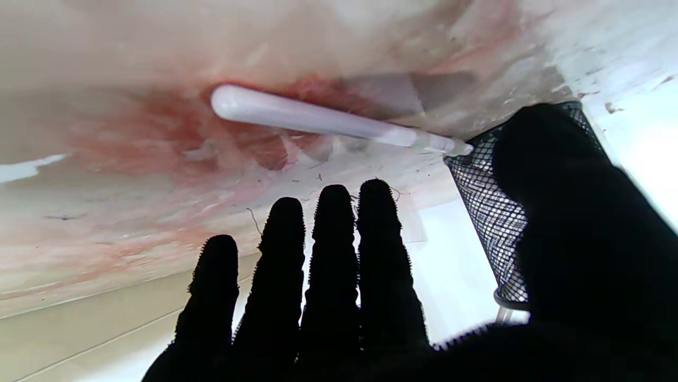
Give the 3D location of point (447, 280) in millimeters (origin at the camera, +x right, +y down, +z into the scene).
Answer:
(215, 165, 526)

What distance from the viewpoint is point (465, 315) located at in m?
0.512

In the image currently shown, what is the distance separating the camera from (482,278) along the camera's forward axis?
543 mm

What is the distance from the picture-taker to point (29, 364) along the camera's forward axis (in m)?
0.300

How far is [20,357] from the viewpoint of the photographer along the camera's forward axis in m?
0.301

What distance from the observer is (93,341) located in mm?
327

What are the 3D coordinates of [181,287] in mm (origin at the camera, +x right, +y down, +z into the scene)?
(-195, 129, 381)

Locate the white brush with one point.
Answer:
(329, 119)

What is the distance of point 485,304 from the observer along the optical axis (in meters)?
0.527

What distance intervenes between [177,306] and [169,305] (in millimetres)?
10

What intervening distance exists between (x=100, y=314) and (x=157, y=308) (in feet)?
0.197

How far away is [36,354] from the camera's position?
307 mm

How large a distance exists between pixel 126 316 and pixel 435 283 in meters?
0.469

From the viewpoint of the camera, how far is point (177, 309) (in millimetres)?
368

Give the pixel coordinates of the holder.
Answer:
(488, 207)
